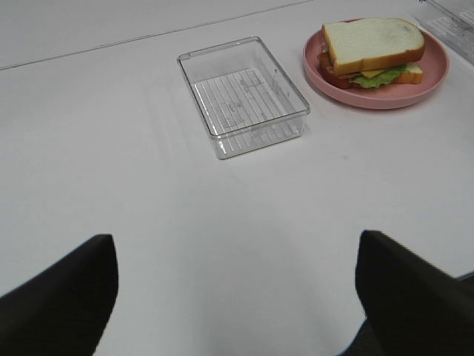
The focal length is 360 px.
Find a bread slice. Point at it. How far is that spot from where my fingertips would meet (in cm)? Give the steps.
Where the fingertips would meet: at (235, 257), depth: about 12.1 cm
Bread slice: at (369, 44), depth: about 52.1 cm
Forward = object depth - fingertip depth = 52.1 - 12.1 = 40.0 cm
Right of the fingertips: about 18.9 cm
Down from the fingertips: about -19.8 cm
Distance = sqrt(forward^2 + right^2 + down^2) = sqrt(40.0^2 + 18.9^2 + (-19.8)^2) = 48.5 cm
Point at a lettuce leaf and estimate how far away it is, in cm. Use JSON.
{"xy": [384, 78], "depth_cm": 52.5}
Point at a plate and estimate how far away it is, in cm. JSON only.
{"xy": [394, 96], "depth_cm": 52.8}
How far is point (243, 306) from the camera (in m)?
0.351
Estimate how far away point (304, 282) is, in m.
0.363
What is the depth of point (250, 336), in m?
0.333
